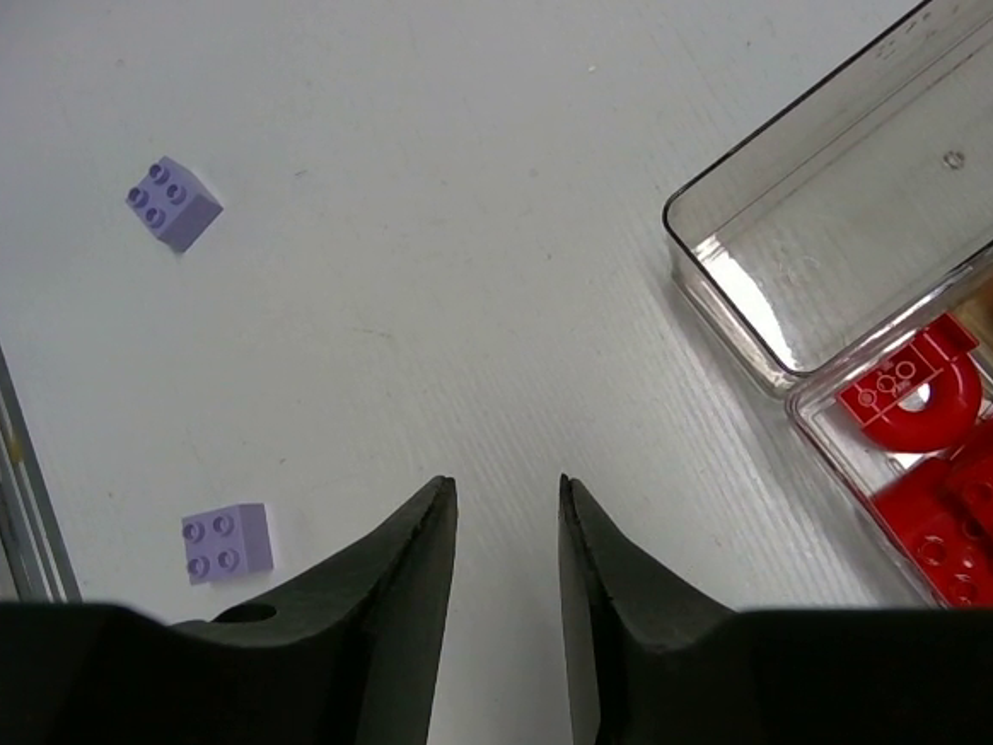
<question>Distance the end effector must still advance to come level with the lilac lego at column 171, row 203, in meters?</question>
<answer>0.208 meters.</answer>
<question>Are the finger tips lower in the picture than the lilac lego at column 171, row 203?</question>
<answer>Yes.</answer>
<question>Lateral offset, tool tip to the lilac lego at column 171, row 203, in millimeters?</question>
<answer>Left: 176 millimeters.</answer>
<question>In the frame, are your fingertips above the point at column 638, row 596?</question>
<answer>Yes.</answer>
